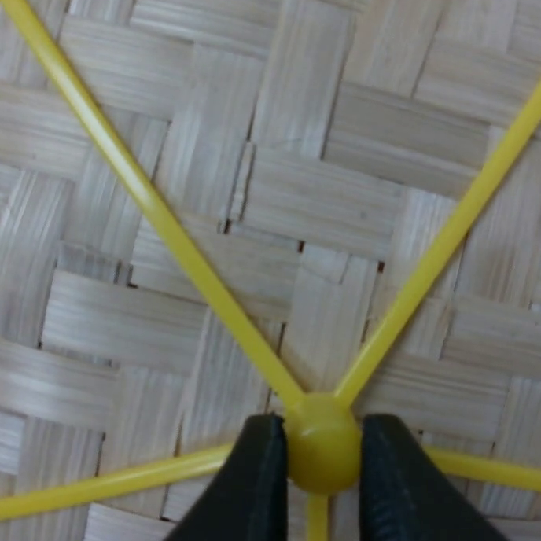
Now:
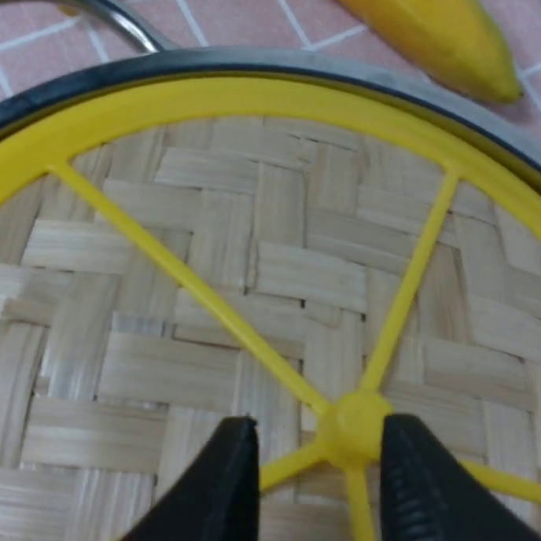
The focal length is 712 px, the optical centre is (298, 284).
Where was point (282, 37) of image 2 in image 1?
out of view
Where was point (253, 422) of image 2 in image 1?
on the gripper
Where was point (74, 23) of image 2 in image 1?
out of view
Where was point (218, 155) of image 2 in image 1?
out of view
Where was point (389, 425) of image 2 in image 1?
on the gripper
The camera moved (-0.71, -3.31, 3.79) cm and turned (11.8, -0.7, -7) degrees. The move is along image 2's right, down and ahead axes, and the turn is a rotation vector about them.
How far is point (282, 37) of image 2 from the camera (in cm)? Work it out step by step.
In image 1: out of view, so can't triangulate
Depth by eye: about 30.3 cm
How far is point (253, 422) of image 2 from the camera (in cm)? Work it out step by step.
In image 1: it moves with the camera, so can't triangulate
Depth by eye: about 11.3 cm
